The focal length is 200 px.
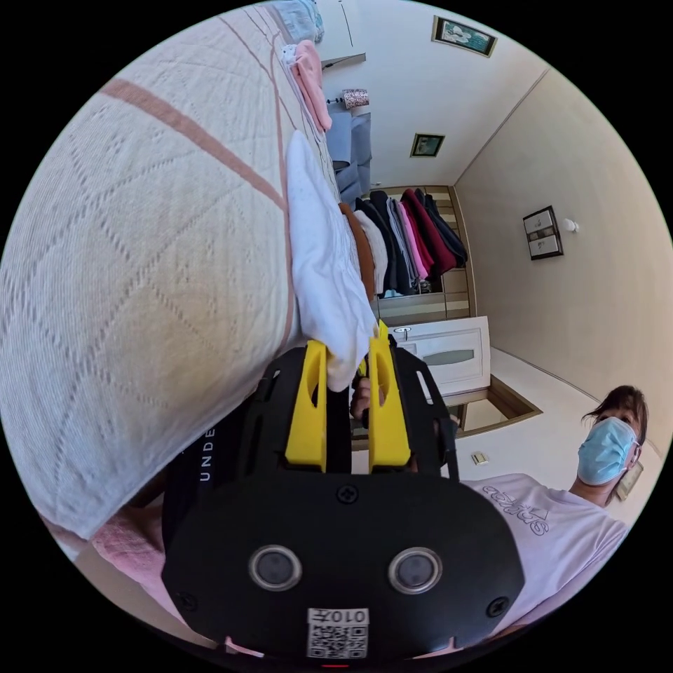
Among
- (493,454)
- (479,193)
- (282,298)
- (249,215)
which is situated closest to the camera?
(249,215)

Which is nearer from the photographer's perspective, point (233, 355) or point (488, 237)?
point (233, 355)

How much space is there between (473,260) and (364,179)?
278.1 cm

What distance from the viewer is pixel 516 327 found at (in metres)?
2.44

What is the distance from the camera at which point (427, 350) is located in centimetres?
257.1

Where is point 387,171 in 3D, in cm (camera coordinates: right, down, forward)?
(95.1, -344.1, 295.0)

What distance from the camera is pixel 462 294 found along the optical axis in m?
3.89

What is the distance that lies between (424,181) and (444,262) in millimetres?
4469

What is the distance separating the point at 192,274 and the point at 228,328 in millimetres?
35

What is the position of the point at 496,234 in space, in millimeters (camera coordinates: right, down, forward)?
(2738, -1909, 2442)

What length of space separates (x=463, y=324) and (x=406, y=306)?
1.98 m

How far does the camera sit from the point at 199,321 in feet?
0.24

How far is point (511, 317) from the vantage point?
2.55 metres

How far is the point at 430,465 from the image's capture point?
0.06m

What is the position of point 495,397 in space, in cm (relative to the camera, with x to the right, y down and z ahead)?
(220.9, 76.0, 220.9)

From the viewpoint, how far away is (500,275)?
2663 millimetres

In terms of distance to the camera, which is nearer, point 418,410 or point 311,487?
point 311,487

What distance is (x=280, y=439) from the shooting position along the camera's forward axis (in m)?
0.07

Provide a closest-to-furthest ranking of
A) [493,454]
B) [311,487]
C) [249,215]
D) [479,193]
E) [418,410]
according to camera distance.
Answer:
[311,487] < [418,410] < [249,215] < [493,454] < [479,193]

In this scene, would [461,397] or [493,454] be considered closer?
[493,454]

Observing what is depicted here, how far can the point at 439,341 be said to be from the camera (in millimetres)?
2508

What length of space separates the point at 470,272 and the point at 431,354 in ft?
8.44

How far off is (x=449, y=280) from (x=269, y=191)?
15.546 feet
